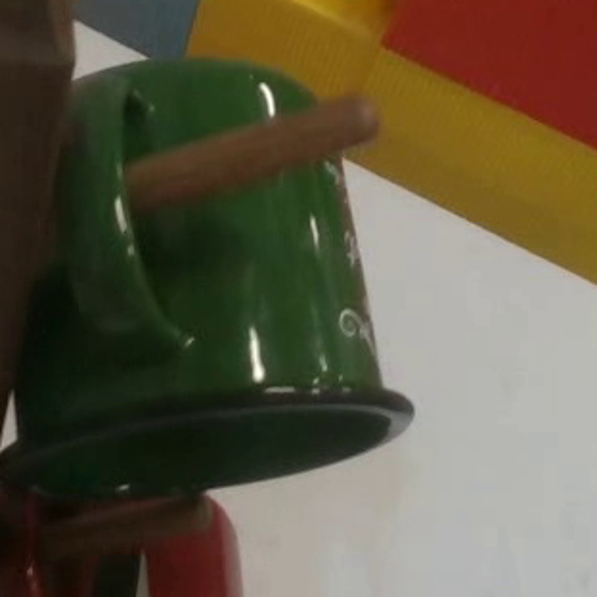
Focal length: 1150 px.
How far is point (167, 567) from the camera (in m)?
0.329
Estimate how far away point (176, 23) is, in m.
0.949
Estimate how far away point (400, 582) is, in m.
0.498
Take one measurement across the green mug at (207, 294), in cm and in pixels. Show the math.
Physical span ≈ 10.0 cm
Endpoints: (207, 60), (207, 488)
Span in pixels = 488 - 60 = 428 px
